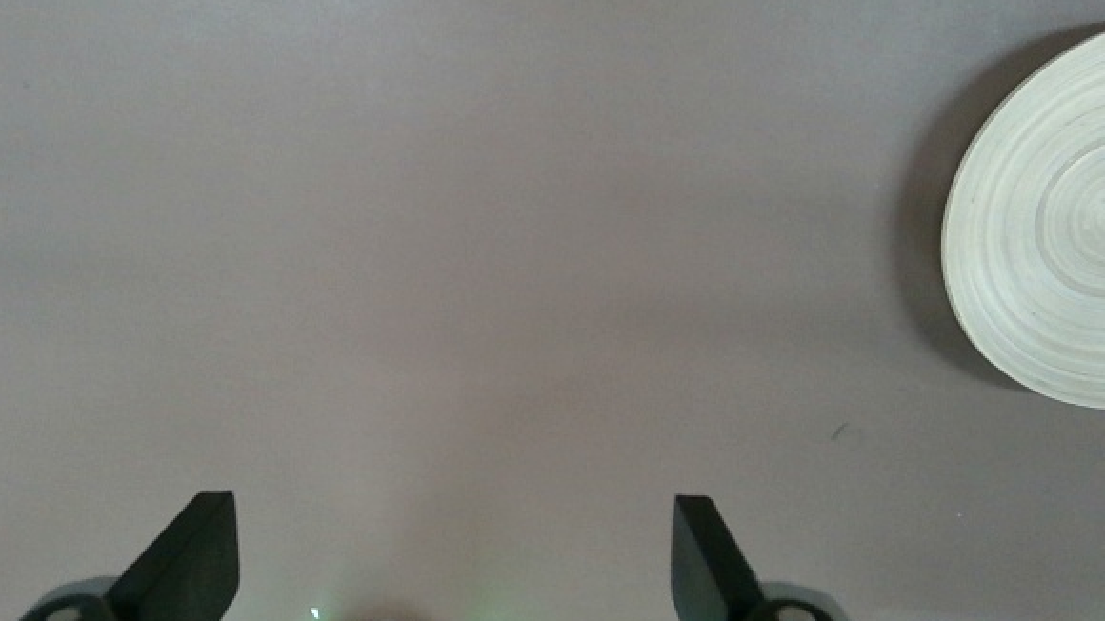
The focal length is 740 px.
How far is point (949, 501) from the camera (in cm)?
65.2
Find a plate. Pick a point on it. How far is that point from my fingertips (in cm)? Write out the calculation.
Where the fingertips would meet: at (455, 538), depth ≈ 16.4 cm
Plate: at (1022, 252), depth ≈ 57.5 cm
Ahead = object depth - fingertip depth = 57.5 - 16.4 = 41.1 cm
Right of the fingertips ≈ 41.9 cm
Down from the fingertips ≈ -6.8 cm
Straight-line distance = sqrt(ahead^2 + right^2 + down^2) = sqrt(41.1^2 + 41.9^2 + (-6.8)^2) = 59.1 cm
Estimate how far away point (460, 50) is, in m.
0.580
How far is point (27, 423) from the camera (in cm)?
68.6
